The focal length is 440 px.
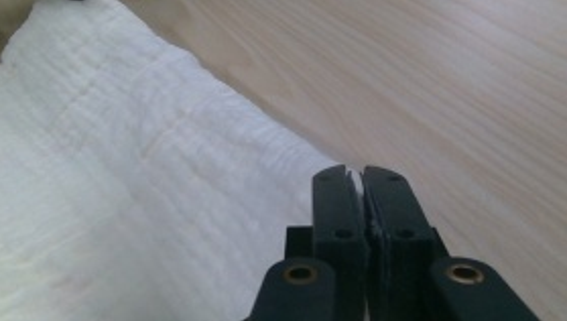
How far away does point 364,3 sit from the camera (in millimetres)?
265

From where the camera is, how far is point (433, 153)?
18.4 centimetres

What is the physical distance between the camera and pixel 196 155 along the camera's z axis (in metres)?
0.191

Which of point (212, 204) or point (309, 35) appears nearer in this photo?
point (212, 204)

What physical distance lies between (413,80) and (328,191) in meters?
0.144

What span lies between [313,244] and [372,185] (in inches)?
0.95

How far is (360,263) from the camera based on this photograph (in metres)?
0.074

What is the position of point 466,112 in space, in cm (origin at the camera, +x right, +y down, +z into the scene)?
(8.3, -2.2, 19.4)

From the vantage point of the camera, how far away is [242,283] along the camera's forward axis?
0.499ft

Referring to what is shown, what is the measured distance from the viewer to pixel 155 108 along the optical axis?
21.9cm

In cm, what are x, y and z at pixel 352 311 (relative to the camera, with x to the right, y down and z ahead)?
(1.2, 2.6, 7.5)

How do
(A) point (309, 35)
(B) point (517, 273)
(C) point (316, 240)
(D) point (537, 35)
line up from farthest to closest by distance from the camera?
(A) point (309, 35), (D) point (537, 35), (B) point (517, 273), (C) point (316, 240)

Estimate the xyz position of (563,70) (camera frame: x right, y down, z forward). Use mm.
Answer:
(131, -42, 197)

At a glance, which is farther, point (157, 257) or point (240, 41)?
point (240, 41)

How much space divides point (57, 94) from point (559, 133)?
250mm

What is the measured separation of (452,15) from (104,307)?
0.726 feet

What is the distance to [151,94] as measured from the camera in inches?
8.86

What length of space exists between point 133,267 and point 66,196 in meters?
0.059

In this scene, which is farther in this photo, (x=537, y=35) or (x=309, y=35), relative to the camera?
(x=309, y=35)

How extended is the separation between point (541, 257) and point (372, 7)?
0.568ft

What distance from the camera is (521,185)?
0.540 ft

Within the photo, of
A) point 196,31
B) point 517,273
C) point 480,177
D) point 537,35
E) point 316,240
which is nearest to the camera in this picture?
point 316,240

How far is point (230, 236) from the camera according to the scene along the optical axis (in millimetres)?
165
